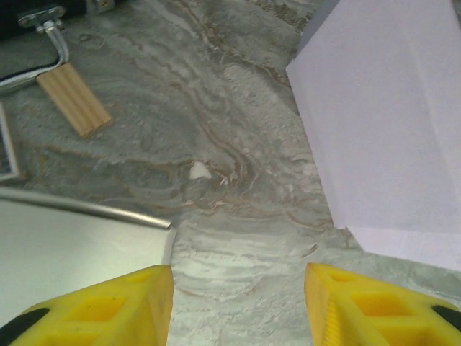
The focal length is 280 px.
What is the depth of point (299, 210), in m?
0.314
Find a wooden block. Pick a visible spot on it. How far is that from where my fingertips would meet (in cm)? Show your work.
Where the fingertips would meet: pixel (238, 279), depth ≈ 9.3 cm
Wooden block: pixel (68, 90), depth ≈ 23.5 cm
Forward = object depth - fingertip depth = 23.5 - 9.3 = 14.2 cm
Right of the fingertips ≈ -14.1 cm
Down from the fingertips ≈ -10.5 cm
Distance = sqrt(forward^2 + right^2 + down^2) = sqrt(14.2^2 + (-14.1)^2 + (-10.5)^2) = 22.6 cm
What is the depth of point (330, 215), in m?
0.329
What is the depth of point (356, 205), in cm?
27.4
